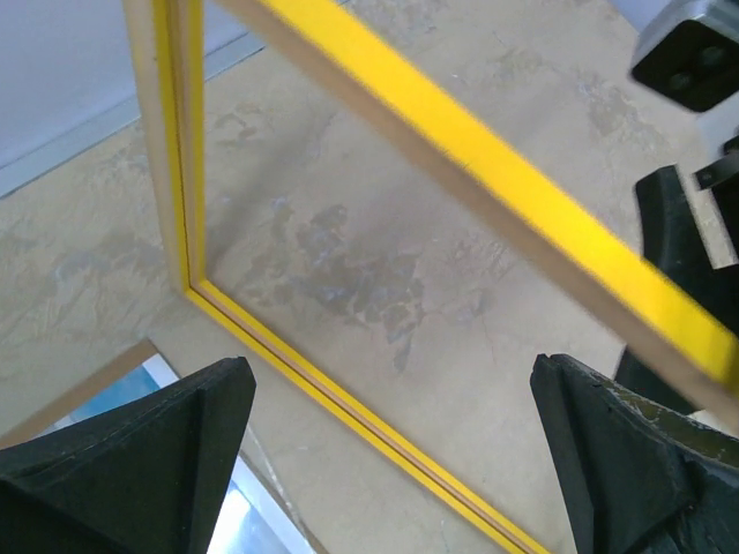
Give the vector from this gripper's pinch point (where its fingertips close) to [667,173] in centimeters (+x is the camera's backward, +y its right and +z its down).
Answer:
(-5.8, 12.4, -7.2)

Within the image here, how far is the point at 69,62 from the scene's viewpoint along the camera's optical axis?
42.1 cm

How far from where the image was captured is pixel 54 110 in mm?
448

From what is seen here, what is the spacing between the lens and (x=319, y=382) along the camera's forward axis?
0.445m

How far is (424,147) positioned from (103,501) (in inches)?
4.63

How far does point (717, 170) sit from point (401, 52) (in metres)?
0.433

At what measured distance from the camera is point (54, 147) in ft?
1.512

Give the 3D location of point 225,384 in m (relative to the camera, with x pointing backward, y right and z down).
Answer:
(-0.132, -0.037, 0.028)

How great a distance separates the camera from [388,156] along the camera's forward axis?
20.54 inches

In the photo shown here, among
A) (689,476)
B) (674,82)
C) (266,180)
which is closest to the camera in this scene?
(689,476)

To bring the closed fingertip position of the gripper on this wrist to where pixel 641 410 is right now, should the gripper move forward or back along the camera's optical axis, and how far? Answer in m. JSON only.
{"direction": "back", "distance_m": 0.057}

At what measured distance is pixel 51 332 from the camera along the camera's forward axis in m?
0.420

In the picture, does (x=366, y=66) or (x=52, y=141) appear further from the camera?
(x=52, y=141)

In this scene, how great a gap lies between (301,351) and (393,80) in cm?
33.3

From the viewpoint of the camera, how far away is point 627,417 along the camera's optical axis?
0.089 m

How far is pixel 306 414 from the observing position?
436 mm

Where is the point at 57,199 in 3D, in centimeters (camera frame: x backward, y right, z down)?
(-44.9, -26.3, -6.6)

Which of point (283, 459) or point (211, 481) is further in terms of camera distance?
point (283, 459)

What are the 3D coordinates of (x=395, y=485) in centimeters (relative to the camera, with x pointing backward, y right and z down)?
(-43.3, 2.4, 18.3)

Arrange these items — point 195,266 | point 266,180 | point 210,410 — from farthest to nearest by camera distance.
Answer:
1. point 266,180
2. point 195,266
3. point 210,410

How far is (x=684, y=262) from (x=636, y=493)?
0.149 meters

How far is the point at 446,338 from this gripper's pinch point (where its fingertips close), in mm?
339

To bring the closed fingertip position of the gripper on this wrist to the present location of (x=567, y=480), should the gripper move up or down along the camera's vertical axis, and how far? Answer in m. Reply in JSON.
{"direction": "down", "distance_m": 0.026}

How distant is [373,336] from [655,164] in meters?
0.426

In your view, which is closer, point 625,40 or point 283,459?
point 283,459

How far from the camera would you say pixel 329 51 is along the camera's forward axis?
0.488 ft

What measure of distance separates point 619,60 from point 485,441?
0.524 metres
